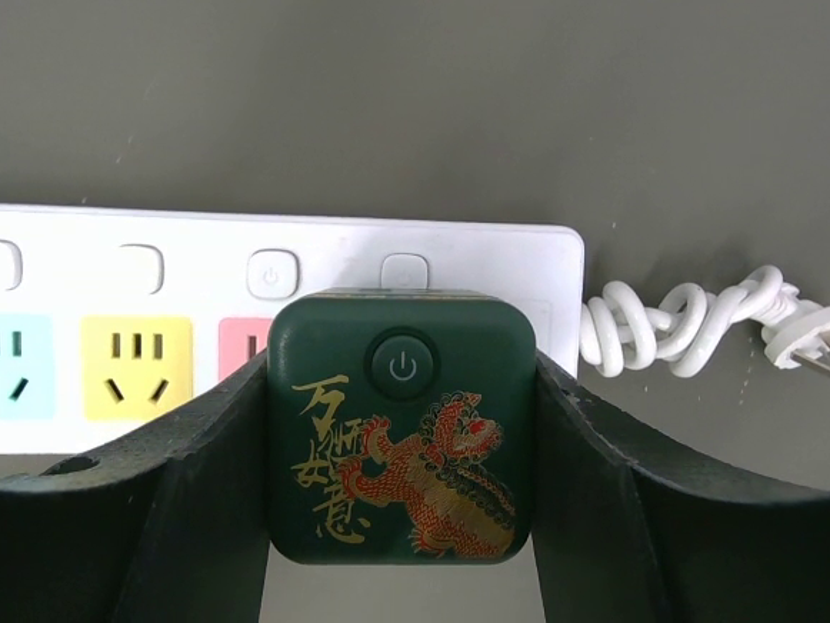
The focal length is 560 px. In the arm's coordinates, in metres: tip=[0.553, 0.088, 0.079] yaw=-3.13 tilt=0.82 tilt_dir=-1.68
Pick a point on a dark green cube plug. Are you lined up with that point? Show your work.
Dark green cube plug: at (400, 390)
Where the gripper would land, going straight down: (404, 360)
Offset right in the image ≈ -0.004 m
Offset up in the image ≈ 0.000 m
Image right, in the arm's axes = (cos(yaw), sin(yaw)) = (cos(-3.13), sin(-3.13)) = (-1.000, -0.012)
Image up, in the arm's axes = (-sin(yaw), cos(yaw)) = (0.012, -1.000)
Move = offset right * image right + offset up * image up = -0.004 * (-1.000, -0.012) + 0.000 * (0.012, -1.000) = (0.004, 0.000) m
Goal = tip + move = (0.553, 0.088) + (0.004, 0.000) = (0.557, 0.088) m
Length of the move = sqrt(0.004^2 + 0.000^2) = 0.004 m
Lined up (within 0.02 m)? 0.004 < 0.02, so yes
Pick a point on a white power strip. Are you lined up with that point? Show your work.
White power strip: at (80, 297)
Where the gripper would land, going straight down: (404, 360)
Offset right in the image ≈ -0.094 m
Offset up in the image ≈ 0.014 m
Image right, in the arm's axes = (cos(yaw), sin(yaw)) = (cos(-3.13), sin(-3.13)) = (-1.000, -0.012)
Image up, in the arm's axes = (-sin(yaw), cos(yaw)) = (0.012, -1.000)
Move = offset right * image right + offset up * image up = -0.094 * (-1.000, -0.012) + 0.014 * (0.012, -1.000) = (0.094, -0.013) m
Goal = tip + move = (0.553, 0.088) + (0.094, -0.013) = (0.647, 0.075) m
Length of the move = sqrt(0.094^2 + (-0.013)^2) = 0.095 m
Lined up (within 0.02 m)? 0.095 >= 0.02, so no
